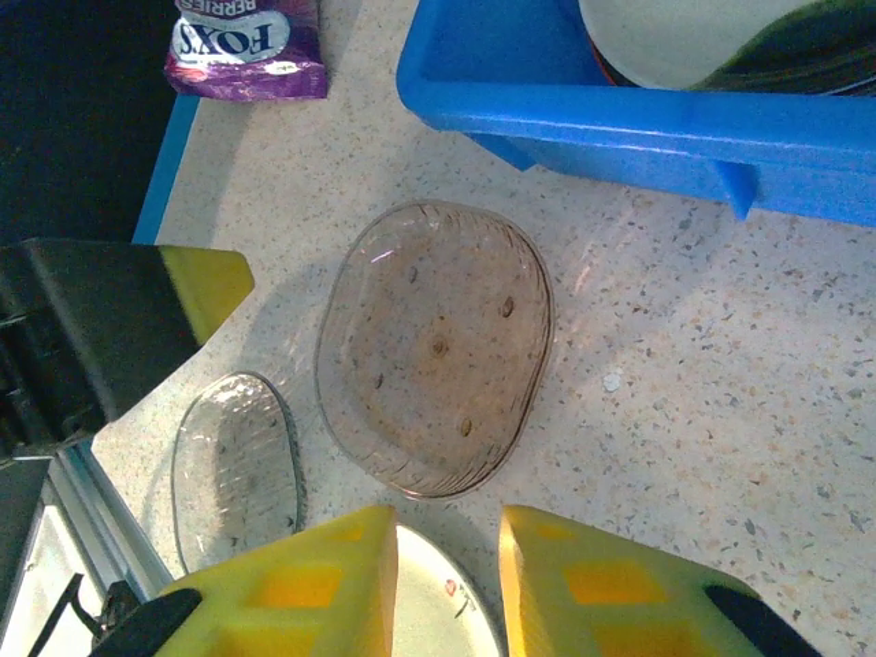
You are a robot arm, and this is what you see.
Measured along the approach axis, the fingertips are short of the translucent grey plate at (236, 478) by 22.2 cm.
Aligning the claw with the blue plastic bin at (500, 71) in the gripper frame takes 2.2 cm to the right and 7.2 cm up.
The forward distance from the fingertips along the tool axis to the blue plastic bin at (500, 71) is 16.7 cm.
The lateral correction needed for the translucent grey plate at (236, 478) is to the left.
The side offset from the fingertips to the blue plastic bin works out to 2.2 cm to the right.
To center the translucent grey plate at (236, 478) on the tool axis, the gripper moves 14.5 cm to the left and 18.4 cm down.
